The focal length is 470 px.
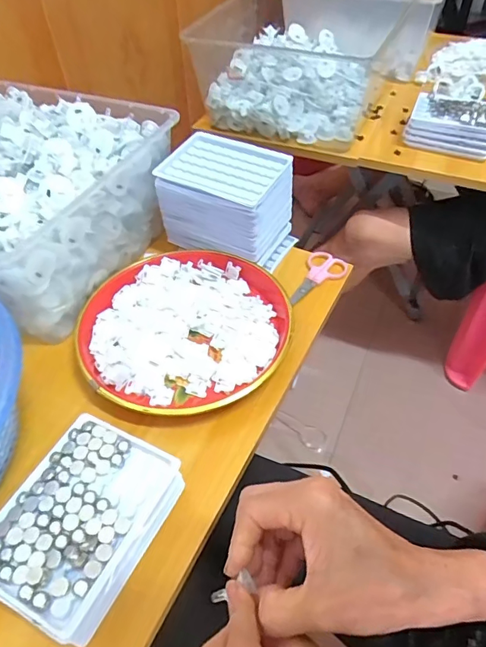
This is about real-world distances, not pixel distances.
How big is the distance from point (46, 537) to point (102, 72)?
102.3cm

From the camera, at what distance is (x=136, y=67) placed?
3.515 feet

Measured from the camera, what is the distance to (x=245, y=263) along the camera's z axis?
54.1 centimetres

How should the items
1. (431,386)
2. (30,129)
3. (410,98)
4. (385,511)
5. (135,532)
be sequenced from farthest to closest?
(431,386) > (410,98) > (30,129) > (385,511) > (135,532)

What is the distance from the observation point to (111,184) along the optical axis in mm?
484

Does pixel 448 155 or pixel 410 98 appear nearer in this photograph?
pixel 448 155

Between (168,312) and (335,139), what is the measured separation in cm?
43.1

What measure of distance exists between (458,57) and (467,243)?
0.413m

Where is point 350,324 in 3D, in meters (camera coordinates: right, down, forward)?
(0.271, 0.002, 1.168)

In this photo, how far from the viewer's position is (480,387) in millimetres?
1006

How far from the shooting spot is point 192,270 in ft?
1.792

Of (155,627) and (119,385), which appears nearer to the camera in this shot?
(155,627)

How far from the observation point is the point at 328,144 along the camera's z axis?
0.739m

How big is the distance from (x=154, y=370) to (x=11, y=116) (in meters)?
0.344

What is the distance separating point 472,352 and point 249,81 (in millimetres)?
694

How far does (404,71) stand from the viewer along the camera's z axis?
86.2 centimetres

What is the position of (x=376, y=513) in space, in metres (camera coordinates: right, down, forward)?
(0.127, 0.180, 0.443)

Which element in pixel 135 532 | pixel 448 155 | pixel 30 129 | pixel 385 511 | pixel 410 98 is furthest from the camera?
pixel 410 98

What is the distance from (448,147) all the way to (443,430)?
1.823 feet

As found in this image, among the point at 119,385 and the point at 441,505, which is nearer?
the point at 119,385

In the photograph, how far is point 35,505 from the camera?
33.5cm

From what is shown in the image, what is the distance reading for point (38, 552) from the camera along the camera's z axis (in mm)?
313

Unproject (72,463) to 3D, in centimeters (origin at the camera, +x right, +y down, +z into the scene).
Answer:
(-13.0, 10.7, 35.5)
